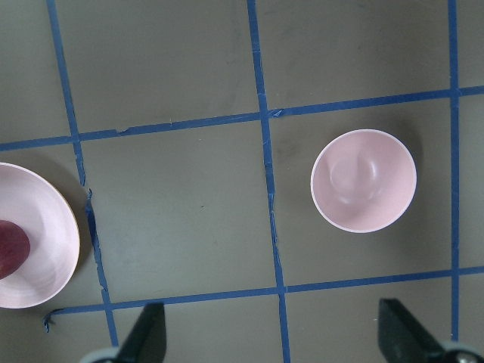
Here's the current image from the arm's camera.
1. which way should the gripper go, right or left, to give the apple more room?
Right
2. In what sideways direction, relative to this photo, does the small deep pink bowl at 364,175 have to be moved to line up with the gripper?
Left
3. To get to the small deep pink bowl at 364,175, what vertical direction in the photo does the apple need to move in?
Up
